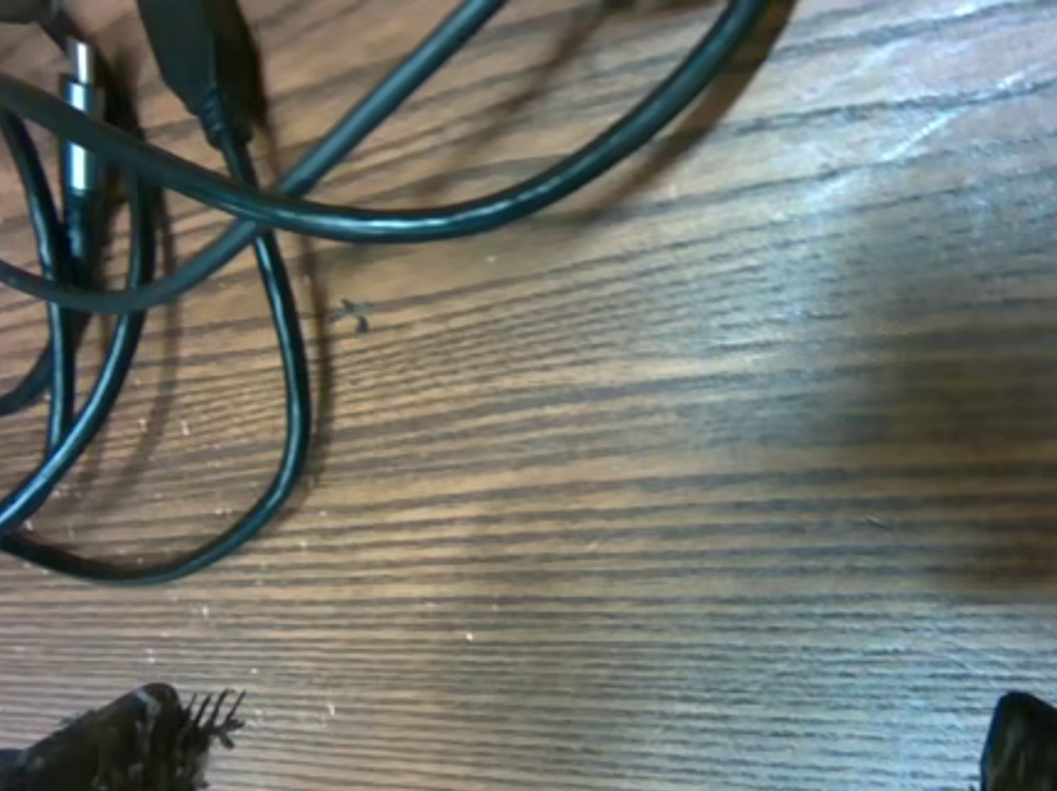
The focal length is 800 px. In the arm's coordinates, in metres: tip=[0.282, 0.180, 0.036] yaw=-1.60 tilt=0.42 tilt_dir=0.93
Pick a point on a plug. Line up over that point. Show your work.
Plug: at (220, 70)
Going straight down, the gripper lands at: (696, 591)
Error right in the image ≈ -0.092 m
Error up in the image ≈ 0.092 m
Image right, in the arm's axes = (cos(yaw), sin(yaw)) = (cos(-1.60), sin(-1.60)) = (-0.029, -1.000)
Image up, in the arm's axes = (-sin(yaw), cos(yaw)) = (1.000, -0.029)
Move = error right × image right + error up × image up = -0.092 × (-0.029, -1.000) + 0.092 × (1.000, -0.029) = (0.095, 0.089) m
New position = tip + move = (0.282, 0.180) + (0.095, 0.089) = (0.377, 0.269) m
Distance to move = √(0.095² + 0.089²) = 0.130 m
Lined up to begin with (within 0.02 m)? 0.130 ≥ 0.02, so no
